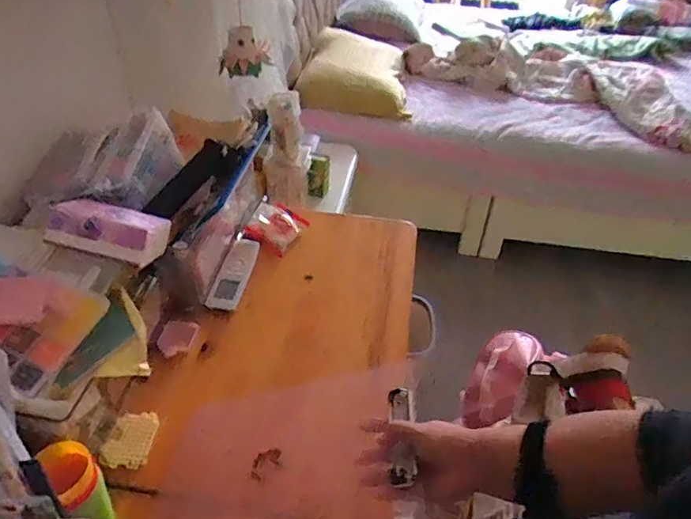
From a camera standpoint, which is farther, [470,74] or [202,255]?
[470,74]

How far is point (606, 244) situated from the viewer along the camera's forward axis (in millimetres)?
2120

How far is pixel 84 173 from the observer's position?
73.7cm

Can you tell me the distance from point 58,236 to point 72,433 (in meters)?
0.23

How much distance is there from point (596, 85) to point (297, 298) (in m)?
2.30

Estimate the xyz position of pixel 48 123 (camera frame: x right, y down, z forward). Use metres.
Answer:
(-0.542, -0.248, 0.928)

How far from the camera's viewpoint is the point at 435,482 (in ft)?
1.65

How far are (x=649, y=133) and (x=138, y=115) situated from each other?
202.7cm

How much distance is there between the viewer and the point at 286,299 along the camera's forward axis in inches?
34.88

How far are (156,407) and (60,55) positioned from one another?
2.052ft

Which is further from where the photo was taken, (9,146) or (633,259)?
(633,259)

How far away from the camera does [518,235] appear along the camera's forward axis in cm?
209.1

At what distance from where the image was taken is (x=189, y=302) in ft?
2.59

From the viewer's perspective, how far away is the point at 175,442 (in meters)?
0.66

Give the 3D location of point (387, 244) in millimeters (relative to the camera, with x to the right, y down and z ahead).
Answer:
(78, -29, 939)

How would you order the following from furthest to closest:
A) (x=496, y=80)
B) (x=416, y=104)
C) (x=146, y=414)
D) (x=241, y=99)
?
(x=496, y=80) → (x=416, y=104) → (x=241, y=99) → (x=146, y=414)

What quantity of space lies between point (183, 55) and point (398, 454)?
1223 millimetres

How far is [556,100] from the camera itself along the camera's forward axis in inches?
91.43

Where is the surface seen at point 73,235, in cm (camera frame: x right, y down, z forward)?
(-32.1, -2.9, 60.0)

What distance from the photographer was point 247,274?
2.905 ft

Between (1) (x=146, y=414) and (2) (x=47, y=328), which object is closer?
(2) (x=47, y=328)

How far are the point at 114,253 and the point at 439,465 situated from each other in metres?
0.43

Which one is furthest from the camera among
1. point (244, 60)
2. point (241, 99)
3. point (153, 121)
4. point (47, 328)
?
point (241, 99)
